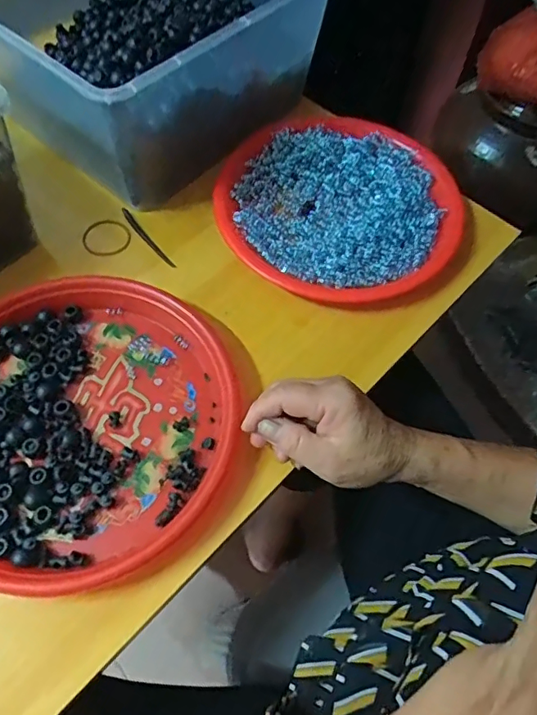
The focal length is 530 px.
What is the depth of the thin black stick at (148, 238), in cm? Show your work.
Edges: (122, 208), (173, 268)
True size: about 7.3 cm
Size in pixels = sqrt((173 - 122)^2 + (268 - 208)^2) = 79 px
Depth = focal length * true size / size in pixels = 530 * 7.3 / 79 = 49.0 cm
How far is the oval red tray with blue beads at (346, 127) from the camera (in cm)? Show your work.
Edges: (213, 210), (465, 210)
True size: about 24.0 cm
Size in pixels = 465 - 213 = 252 px
Depth = focal length * true size / size in pixels = 530 * 24.0 / 252 = 50.5 cm
